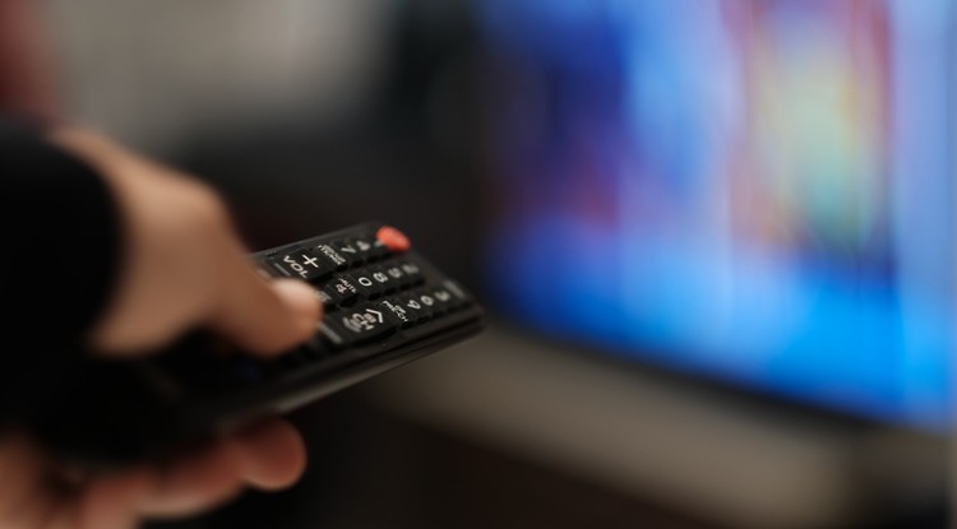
### For a two-finger grasp, how wide is the black remote control?
2.0 in or so.

### In this picture, how far from the camera is the black remote control?
Roughly 24.4 in from the viewpoint.

